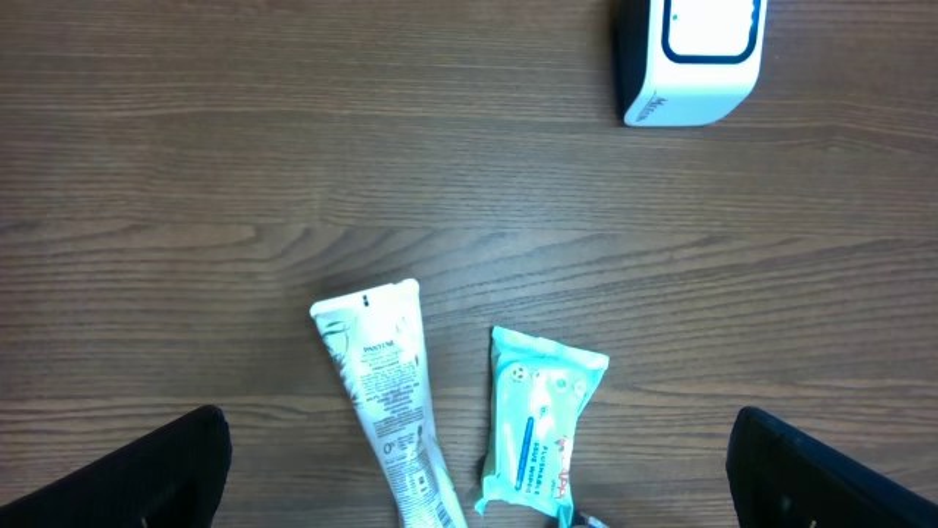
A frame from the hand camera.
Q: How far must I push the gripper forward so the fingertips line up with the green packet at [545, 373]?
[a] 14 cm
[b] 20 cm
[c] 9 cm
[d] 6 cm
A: b
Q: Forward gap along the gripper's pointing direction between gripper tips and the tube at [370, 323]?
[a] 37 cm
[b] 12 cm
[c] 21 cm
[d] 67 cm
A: c
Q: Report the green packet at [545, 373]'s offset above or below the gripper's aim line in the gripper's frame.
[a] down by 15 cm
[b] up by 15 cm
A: a
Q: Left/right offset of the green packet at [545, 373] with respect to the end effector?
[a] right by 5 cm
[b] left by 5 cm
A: a
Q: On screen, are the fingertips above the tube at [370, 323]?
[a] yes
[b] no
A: b
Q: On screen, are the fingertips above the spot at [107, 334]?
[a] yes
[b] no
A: b
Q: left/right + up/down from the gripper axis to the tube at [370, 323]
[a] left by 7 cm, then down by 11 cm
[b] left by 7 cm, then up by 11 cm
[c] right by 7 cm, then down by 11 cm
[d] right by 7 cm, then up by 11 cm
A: a
